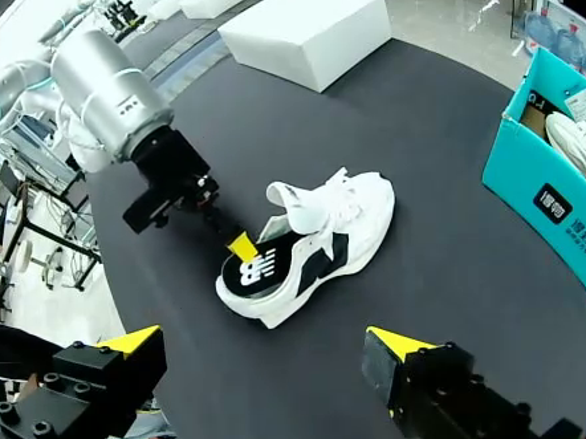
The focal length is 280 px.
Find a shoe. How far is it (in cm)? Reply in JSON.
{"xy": [329, 235], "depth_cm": 34.2}
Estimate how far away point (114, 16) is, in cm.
246.9
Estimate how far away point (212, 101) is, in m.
0.73
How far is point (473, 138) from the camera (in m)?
0.39
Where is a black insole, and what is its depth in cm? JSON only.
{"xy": [255, 279], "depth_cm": 37.2}
